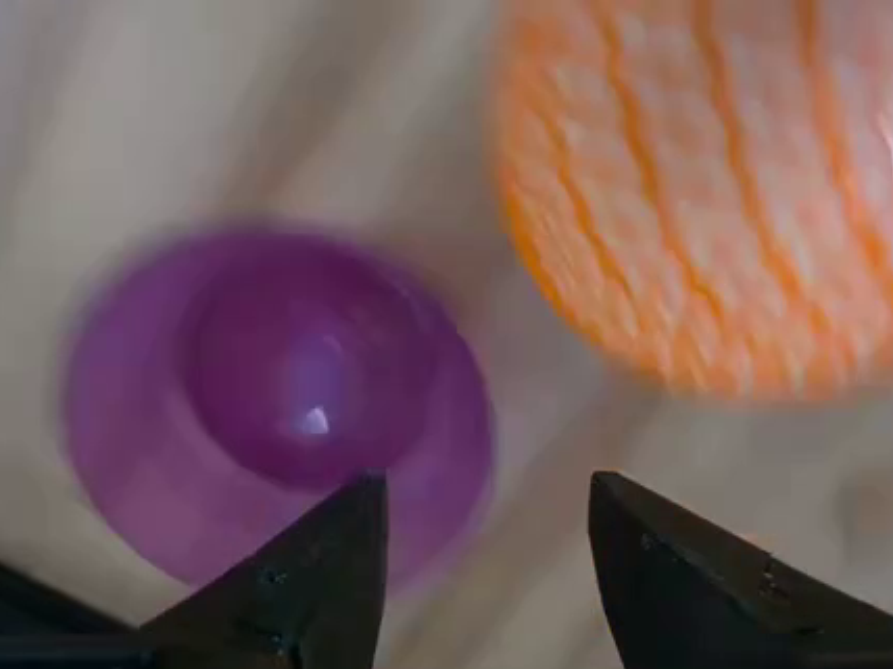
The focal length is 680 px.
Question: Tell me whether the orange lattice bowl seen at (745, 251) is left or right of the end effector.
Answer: Should be right.

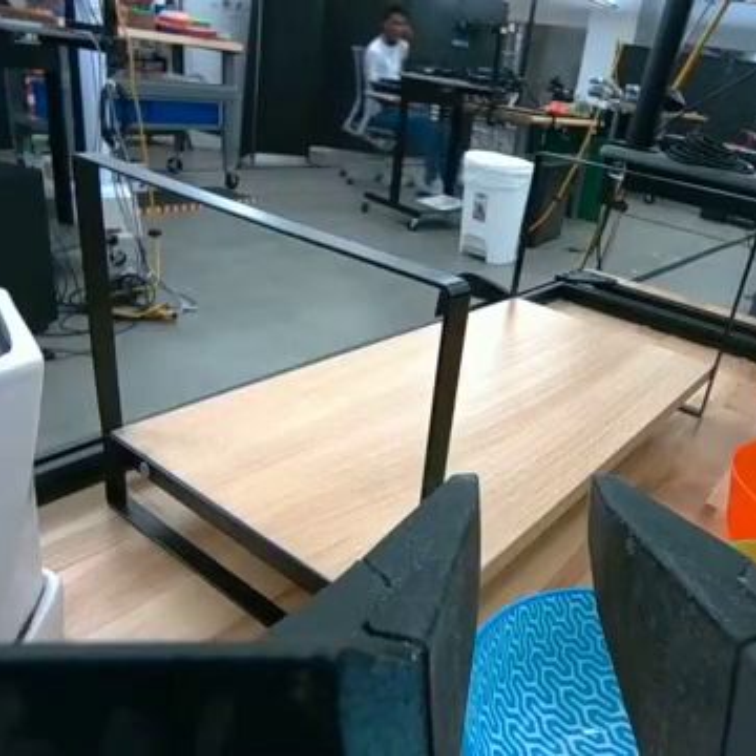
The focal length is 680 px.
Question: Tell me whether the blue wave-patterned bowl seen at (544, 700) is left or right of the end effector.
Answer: Should be right.

